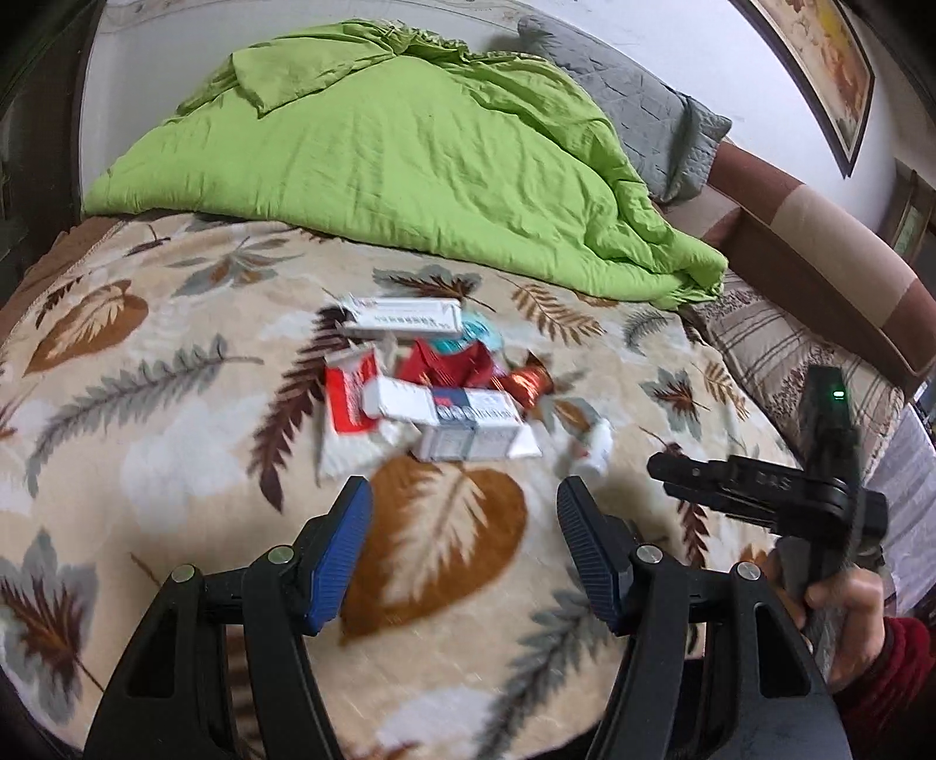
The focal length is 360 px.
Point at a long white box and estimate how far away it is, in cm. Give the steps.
Location: (403, 319)
Endpoints: (346, 318), (463, 318)
Size in pixels = 463 - 346 = 117 px
True size ~ 11.0 cm
Distance from the camera = focal length * true size / size in pixels = 360 * 11.0 / 117 = 33.8 cm
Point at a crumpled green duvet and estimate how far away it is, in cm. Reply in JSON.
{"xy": [409, 152], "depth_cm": 47.2}
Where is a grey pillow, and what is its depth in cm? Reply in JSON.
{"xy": [643, 117], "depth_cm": 64.9}
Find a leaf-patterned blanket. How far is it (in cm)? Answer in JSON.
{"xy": [175, 456], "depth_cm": 18.0}
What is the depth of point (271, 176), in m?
0.386
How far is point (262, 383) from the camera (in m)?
0.247
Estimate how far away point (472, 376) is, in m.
0.296
